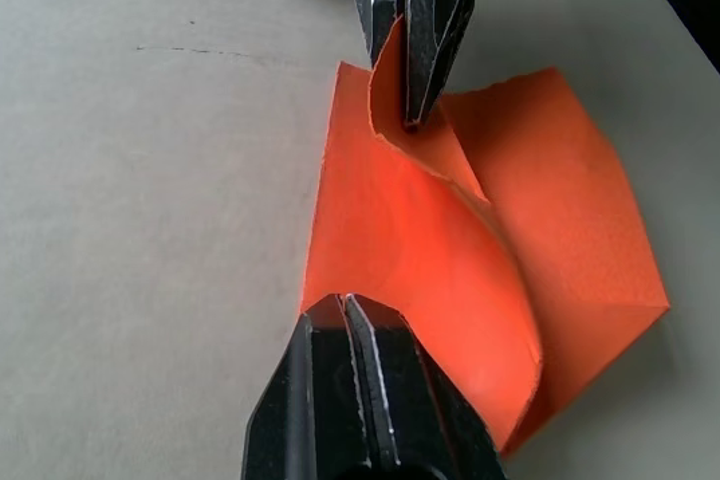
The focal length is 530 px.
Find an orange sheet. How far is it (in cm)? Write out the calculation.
Location: (488, 224)
Opposite edges: (331, 120), (635, 337)
Size in the image = √((635 − 331)² + (337 − 120)²) = 374 px
True size ≈ 8.6 cm
Distance from the camera = focal length × true size / size in the image = 530 × 8.6 / 374 = 12.2 cm
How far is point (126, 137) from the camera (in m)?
0.129
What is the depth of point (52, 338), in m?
0.098
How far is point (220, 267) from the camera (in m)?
0.112
